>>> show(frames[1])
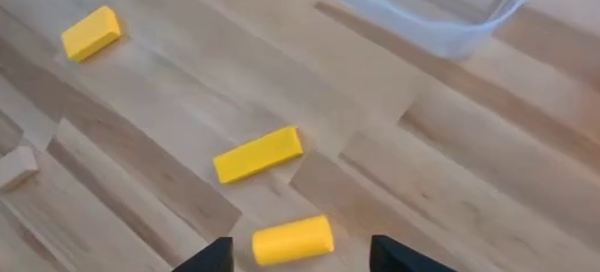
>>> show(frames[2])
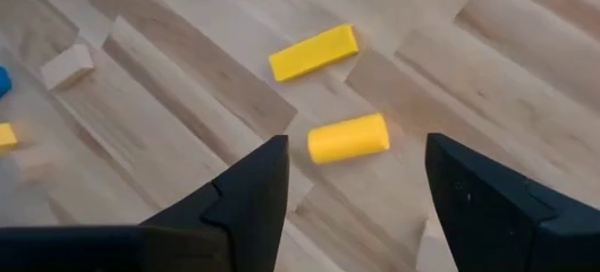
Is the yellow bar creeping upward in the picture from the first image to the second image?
Yes.

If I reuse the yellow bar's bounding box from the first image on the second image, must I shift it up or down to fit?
Up.

